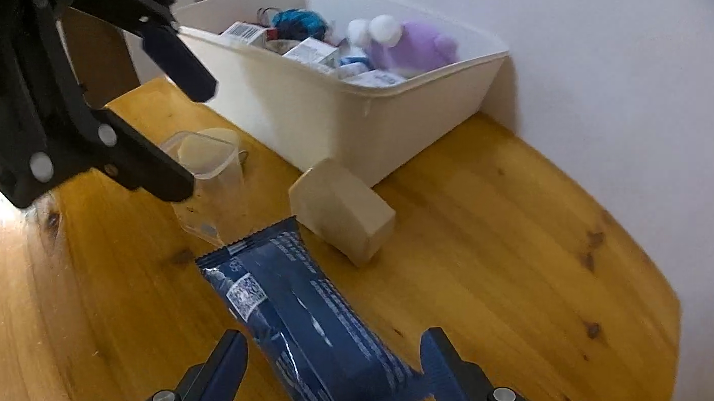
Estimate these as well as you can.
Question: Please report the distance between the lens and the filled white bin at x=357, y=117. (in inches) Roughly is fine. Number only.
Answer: 6

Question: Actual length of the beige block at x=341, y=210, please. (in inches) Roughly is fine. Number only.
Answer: 2

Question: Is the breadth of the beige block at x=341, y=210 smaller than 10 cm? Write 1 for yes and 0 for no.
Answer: 1

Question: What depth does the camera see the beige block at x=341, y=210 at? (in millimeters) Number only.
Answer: 160

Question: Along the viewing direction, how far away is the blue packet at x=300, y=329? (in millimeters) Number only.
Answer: 131

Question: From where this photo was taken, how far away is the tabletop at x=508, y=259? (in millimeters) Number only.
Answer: 180

